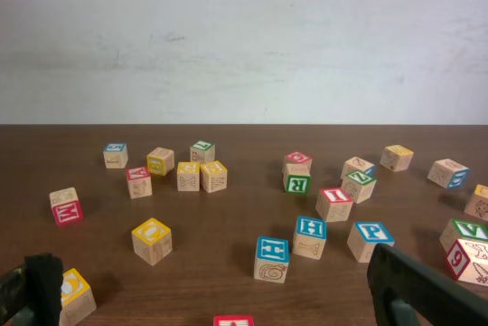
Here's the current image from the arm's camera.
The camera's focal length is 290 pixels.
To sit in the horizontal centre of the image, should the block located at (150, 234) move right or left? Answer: Right.
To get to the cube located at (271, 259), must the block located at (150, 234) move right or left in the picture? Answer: Right.
